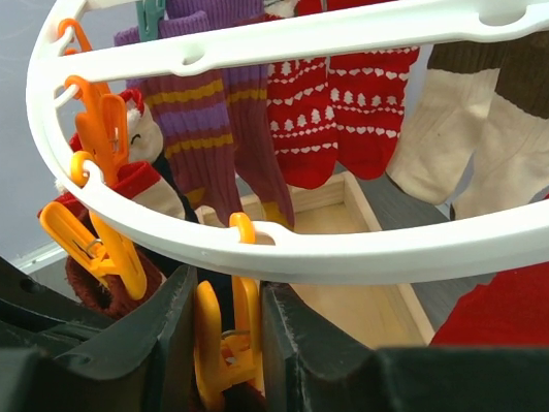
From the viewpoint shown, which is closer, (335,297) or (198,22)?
(198,22)

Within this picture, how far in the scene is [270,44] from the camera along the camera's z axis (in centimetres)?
16.3

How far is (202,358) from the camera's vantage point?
0.436 feet

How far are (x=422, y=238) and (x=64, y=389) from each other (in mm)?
89

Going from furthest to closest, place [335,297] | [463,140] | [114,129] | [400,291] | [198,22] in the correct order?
[335,297]
[400,291]
[463,140]
[198,22]
[114,129]

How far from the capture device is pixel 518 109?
34.8 centimetres

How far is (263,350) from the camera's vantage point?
0.130 meters

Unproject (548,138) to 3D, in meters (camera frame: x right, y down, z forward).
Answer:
(0.197, -0.048, 0.340)

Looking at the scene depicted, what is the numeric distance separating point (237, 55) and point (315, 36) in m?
0.030

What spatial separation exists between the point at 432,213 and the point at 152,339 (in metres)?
0.624

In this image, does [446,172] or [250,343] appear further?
[446,172]

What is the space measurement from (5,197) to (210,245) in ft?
2.120

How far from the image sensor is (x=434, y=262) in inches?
4.36

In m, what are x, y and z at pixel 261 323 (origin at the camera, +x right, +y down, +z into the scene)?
(-0.004, 0.035, 0.132)

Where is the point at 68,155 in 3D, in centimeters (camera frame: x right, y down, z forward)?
(-7.8, -1.9, 16.4)

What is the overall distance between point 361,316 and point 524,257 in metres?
0.464

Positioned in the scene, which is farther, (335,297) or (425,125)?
(335,297)

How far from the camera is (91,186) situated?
0.493 ft

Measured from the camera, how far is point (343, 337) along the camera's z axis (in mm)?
88

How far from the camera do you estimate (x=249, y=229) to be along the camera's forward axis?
4.73 inches

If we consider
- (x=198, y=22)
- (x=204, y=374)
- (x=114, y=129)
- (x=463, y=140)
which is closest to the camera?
(x=204, y=374)

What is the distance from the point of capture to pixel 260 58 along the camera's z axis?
0.544 feet

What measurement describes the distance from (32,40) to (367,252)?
1.835ft
